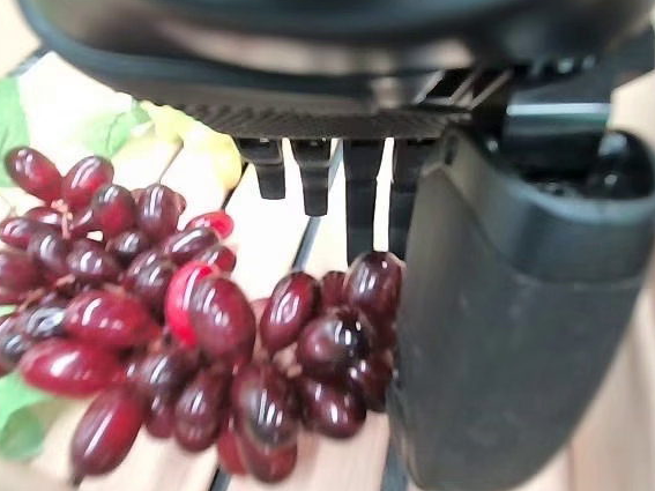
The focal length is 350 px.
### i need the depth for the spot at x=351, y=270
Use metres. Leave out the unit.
0.123

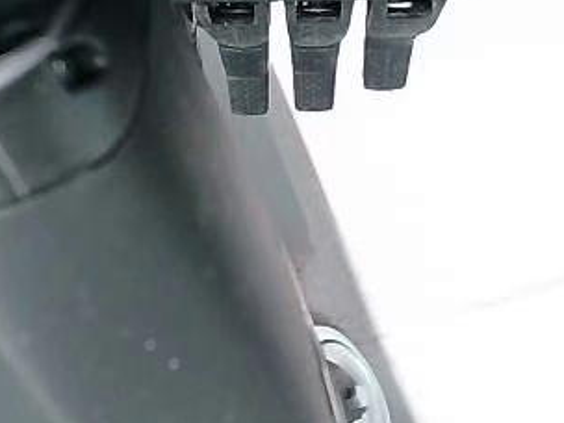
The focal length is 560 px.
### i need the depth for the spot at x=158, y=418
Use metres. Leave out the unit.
0.078

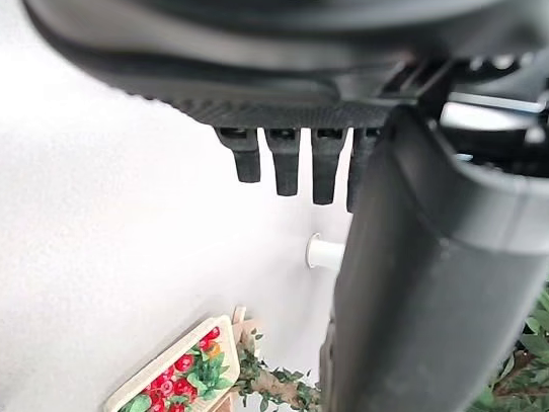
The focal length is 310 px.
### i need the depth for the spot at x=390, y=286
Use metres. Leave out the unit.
0.061

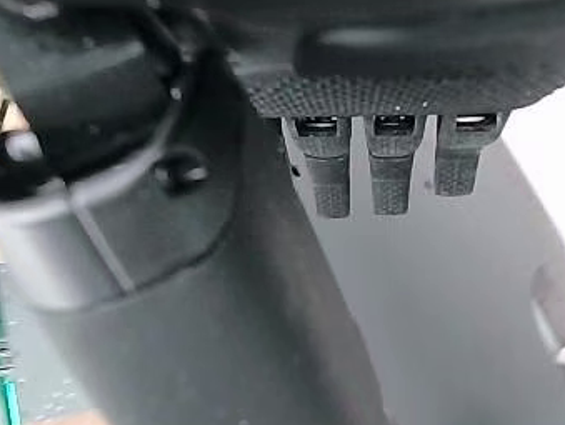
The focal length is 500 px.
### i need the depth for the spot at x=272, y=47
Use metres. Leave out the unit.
0.065

